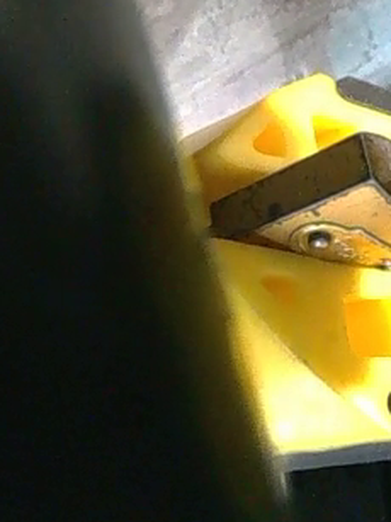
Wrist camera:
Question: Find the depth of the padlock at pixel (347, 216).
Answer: About 0.089 m.

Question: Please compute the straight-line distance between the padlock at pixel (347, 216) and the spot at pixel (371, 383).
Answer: About 0.023 m.

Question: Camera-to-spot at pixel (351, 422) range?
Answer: About 0.092 m.

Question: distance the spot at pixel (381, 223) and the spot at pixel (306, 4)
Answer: About 0.090 m.

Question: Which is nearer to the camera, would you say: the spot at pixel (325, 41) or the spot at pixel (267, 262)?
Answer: The spot at pixel (267, 262).

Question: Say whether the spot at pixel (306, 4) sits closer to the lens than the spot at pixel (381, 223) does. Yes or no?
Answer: No.

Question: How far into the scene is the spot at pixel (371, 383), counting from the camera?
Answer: About 0.093 m.

